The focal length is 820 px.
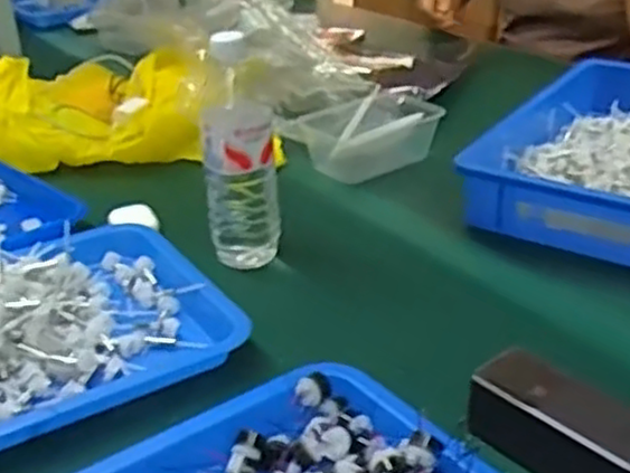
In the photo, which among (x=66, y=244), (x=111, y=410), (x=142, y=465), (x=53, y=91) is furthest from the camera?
(x=53, y=91)

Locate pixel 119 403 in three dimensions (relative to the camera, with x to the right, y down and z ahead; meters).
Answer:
(-0.150, 0.128, 0.628)

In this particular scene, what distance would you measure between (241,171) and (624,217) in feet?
1.21

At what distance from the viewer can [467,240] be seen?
882 millimetres

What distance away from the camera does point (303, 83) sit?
1.17m

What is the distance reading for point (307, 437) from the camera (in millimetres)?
544

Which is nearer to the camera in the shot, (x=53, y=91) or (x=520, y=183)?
(x=520, y=183)

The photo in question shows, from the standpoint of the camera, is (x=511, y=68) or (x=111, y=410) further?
(x=511, y=68)

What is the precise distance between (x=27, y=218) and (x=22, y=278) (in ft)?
0.78

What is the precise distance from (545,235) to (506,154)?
0.425 feet

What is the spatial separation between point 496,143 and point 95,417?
545 millimetres

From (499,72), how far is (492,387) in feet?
2.50

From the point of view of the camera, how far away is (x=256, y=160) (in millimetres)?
779

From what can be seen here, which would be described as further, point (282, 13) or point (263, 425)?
point (282, 13)

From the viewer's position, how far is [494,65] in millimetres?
1245

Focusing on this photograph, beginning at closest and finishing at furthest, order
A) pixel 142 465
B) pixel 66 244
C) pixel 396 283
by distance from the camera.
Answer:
1. pixel 142 465
2. pixel 66 244
3. pixel 396 283

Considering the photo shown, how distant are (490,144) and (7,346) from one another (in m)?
0.56

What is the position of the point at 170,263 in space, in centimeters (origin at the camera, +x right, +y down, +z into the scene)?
(-14.5, 2.7, 82.0)

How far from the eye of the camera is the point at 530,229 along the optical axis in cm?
85.1

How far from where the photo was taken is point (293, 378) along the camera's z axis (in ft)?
1.98

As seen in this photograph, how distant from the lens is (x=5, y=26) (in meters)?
1.43

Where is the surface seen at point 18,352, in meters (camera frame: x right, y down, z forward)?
(-0.238, 0.094, 0.657)

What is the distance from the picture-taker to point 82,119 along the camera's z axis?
1.19 metres
